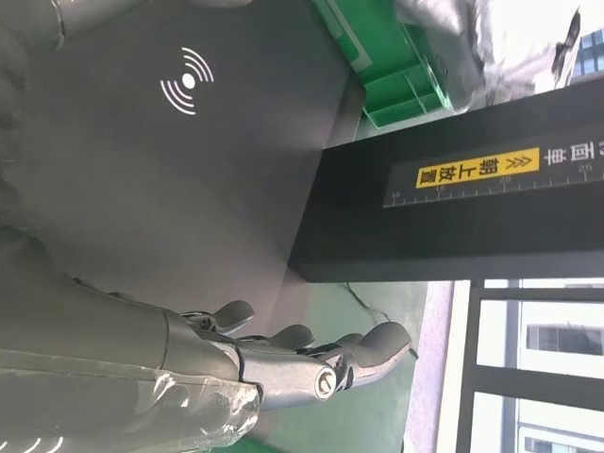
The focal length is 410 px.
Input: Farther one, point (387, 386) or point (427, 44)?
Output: point (387, 386)
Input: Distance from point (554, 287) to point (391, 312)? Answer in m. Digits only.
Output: 3.134
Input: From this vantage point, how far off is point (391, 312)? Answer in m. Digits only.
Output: 0.630
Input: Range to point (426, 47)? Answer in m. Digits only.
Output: 0.492
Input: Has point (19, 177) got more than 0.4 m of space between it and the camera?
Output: no
